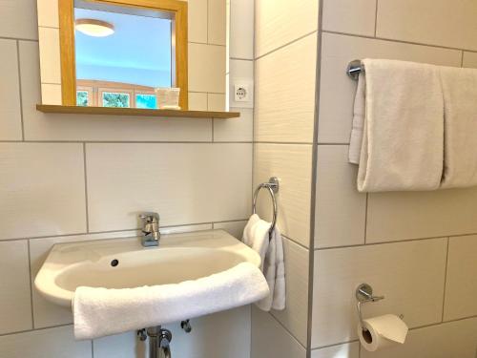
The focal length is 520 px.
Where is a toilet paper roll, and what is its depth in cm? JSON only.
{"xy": [382, 332], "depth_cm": 131.0}
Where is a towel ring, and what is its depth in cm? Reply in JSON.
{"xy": [272, 192], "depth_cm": 148.6}
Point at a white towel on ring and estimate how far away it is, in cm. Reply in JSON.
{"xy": [268, 260], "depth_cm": 147.5}
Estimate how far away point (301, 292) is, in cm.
138.0
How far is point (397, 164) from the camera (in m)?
1.29
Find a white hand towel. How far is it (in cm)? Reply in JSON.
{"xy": [164, 301], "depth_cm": 115.6}
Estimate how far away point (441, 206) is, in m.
1.45
